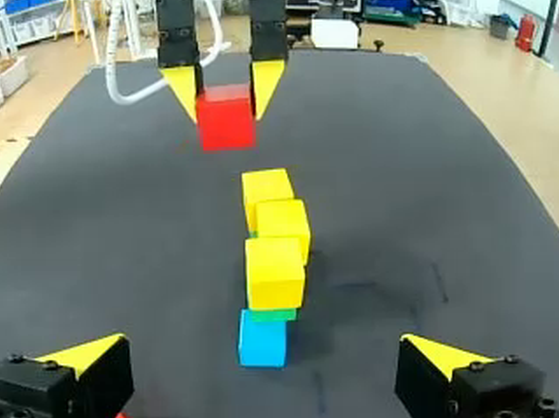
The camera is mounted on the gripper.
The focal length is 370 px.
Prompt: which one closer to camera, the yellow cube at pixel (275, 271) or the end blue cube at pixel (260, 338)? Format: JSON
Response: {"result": "yellow cube"}

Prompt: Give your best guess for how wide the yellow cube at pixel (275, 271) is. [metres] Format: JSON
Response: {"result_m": 0.030}

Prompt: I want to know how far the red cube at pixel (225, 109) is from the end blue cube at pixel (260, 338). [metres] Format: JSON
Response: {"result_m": 0.143}

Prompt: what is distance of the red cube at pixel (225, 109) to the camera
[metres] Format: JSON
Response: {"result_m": 0.199}

